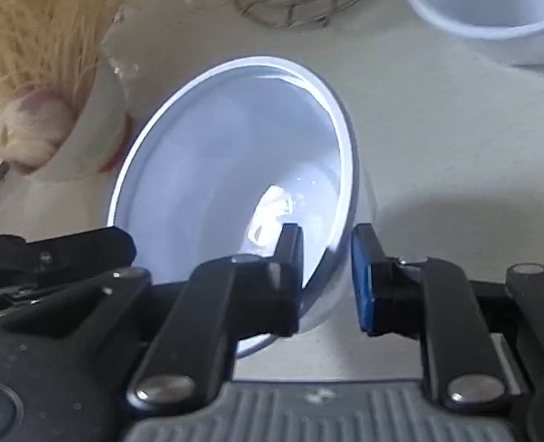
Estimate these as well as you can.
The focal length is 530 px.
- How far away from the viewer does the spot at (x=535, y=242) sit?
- It's about 20.6 centimeters away.
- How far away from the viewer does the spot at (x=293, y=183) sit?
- It's about 19.0 centimeters away.
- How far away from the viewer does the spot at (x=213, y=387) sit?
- It's about 6.4 centimeters away.
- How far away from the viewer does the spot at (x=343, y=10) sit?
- It's about 31.2 centimeters away.
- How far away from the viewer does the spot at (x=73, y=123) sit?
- It's about 34.0 centimeters away.
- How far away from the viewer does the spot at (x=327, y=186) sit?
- It's about 17.9 centimeters away.
